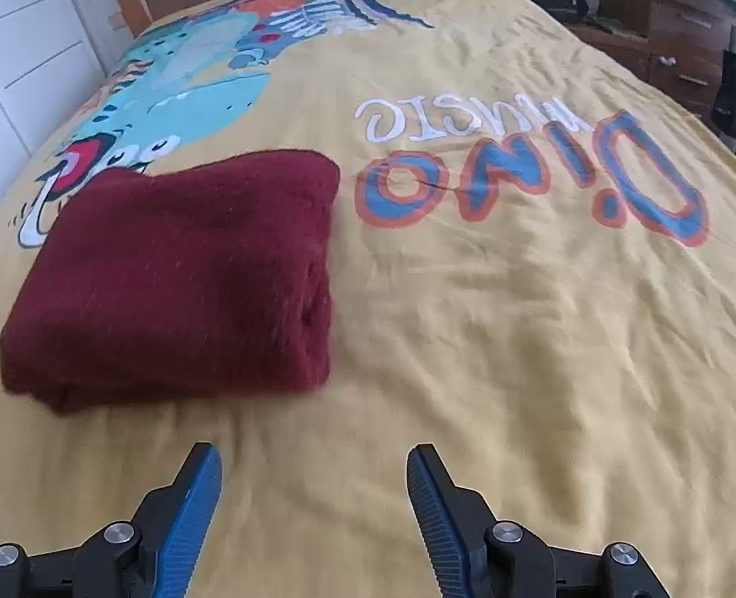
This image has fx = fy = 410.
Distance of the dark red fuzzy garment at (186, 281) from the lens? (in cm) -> Roughly 20.7 centimetres
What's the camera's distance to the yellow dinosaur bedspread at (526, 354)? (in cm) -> Roughly 22.2 centimetres
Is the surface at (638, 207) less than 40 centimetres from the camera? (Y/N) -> Y
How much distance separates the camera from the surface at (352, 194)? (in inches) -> Roughly 13.4 inches
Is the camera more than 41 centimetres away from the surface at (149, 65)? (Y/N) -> Y
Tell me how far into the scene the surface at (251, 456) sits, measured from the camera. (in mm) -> Roughly 207 millimetres
